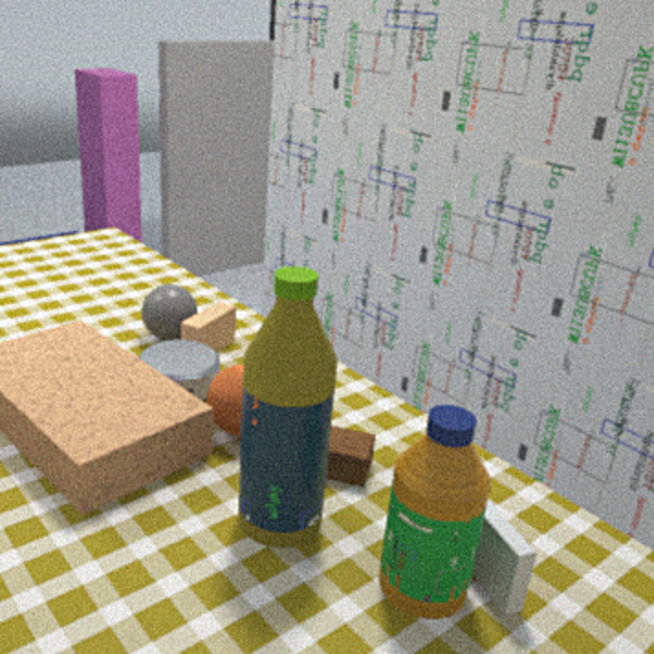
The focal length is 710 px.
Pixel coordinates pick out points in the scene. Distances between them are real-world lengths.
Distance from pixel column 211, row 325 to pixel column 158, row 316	6.3cm
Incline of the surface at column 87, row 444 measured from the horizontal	0°
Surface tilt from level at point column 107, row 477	90°
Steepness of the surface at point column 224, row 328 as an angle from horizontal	90°
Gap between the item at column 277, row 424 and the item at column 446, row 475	5.5cm
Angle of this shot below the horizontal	25°
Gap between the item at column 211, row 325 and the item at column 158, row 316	1.0cm
